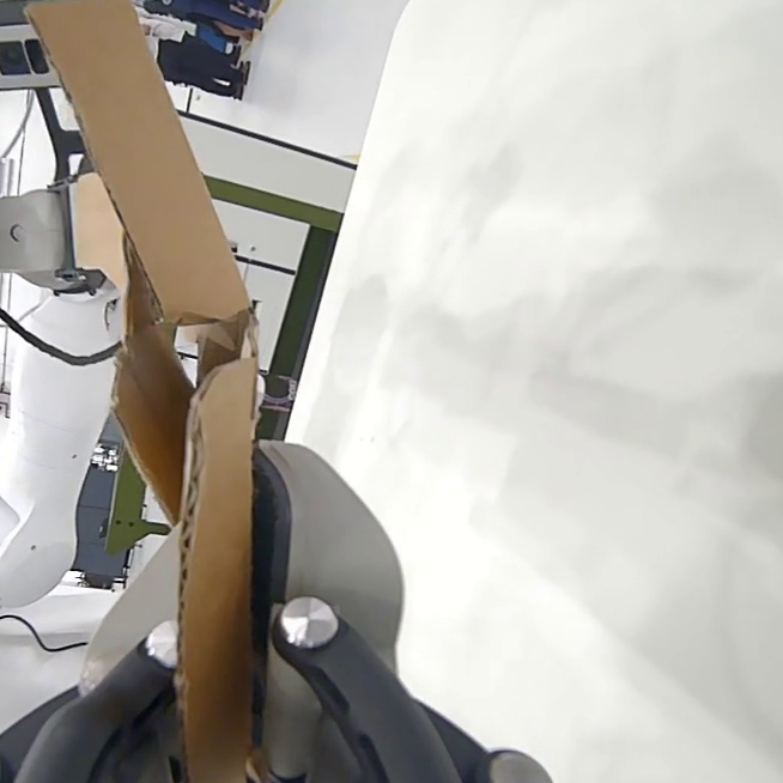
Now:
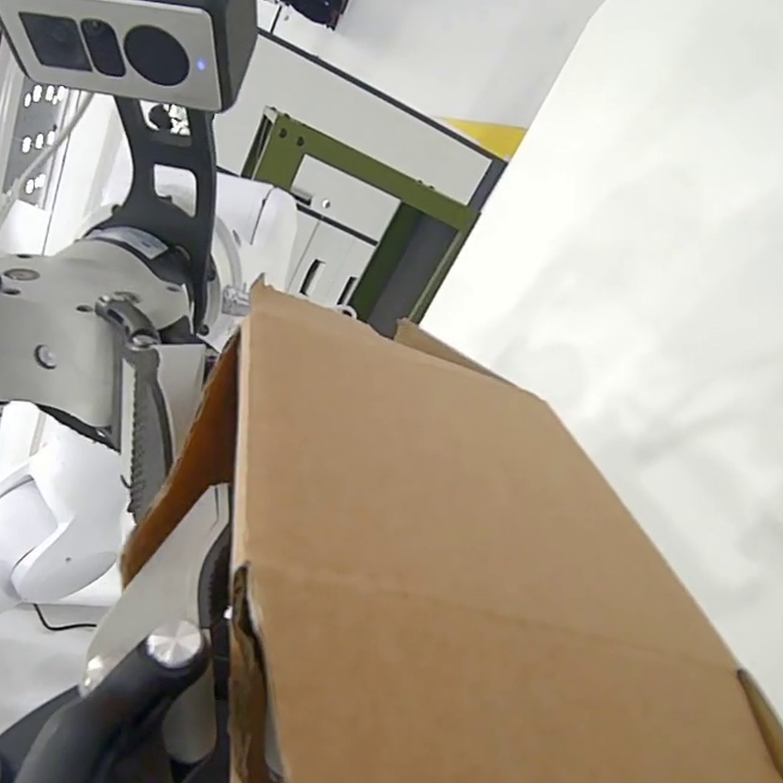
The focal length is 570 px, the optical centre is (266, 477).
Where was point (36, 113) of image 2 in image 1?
out of view
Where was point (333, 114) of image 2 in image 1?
[249, 168]
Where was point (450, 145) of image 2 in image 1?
[350, 172]
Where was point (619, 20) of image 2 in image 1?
[416, 18]
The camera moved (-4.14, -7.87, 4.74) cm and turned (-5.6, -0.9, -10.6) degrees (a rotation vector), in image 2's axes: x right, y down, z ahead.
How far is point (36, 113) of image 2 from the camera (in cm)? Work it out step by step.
Match in image 1: out of view, so can't triangulate
Depth ~ 630.8 cm
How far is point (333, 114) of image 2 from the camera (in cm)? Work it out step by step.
Match in image 1: (249, 168)
Lens distortion: too large to triangulate
Depth ~ 127.2 cm
